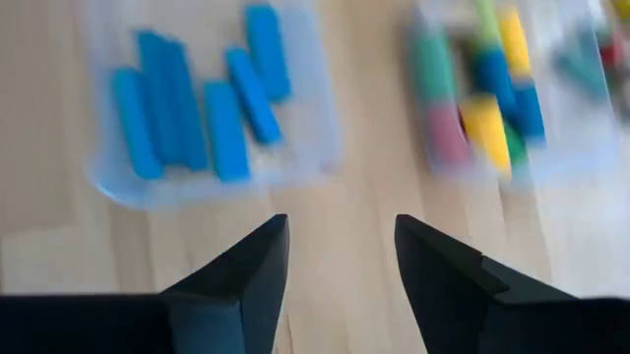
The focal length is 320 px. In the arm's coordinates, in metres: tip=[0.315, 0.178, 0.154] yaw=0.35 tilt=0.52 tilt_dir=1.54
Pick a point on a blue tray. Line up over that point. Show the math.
Blue tray: at (303, 138)
Going straight down, the gripper lands at: (286, 220)
Gap right in the picture ≈ 0.014 m
Gap up in the picture ≈ 0.070 m
Picture right, in the arm's axes = (cos(yaw), sin(yaw)) = (cos(0.35), sin(0.35)) = (0.939, 0.343)
Picture up, in the arm's axes = (-sin(yaw), cos(yaw)) = (-0.343, 0.939)
Move = gap right × picture right + gap up × picture up = 0.014 × (0.939, 0.343) + 0.070 × (-0.343, 0.939) = (-0.011, 0.071) m
Target = tip + move = (0.315, 0.178) + (-0.011, 0.071) = (0.304, 0.249) m
Distance to move = √((-0.011)² + 0.071²) = 0.072 m
Already lined up (within 0.02 m)? 0.072 ≥ 0.02, so no
